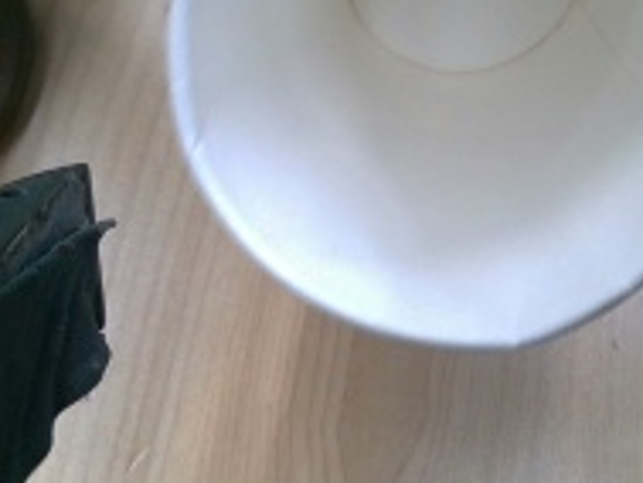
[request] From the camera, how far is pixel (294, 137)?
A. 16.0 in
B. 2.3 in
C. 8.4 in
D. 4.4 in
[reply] D. 4.4 in
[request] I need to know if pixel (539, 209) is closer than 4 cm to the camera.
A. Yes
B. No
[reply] B. No
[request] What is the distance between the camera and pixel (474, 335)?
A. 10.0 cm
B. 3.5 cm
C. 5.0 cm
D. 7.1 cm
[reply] A. 10.0 cm
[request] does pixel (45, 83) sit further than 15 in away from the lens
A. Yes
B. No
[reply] B. No
